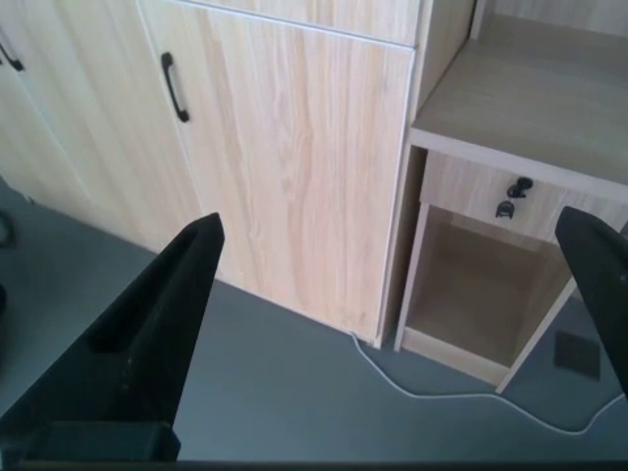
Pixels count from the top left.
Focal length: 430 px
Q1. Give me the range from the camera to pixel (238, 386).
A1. 97.4 centimetres.

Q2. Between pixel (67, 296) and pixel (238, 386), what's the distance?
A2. 50.5 centimetres.

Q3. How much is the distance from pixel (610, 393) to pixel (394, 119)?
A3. 84.4 centimetres.

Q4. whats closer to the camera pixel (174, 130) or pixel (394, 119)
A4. Pixel (394, 119).

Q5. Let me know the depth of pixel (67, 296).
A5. 111.7 centimetres.

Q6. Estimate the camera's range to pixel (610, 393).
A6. 91.8 centimetres.

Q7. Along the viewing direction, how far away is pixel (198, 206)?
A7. 90.5 centimetres.

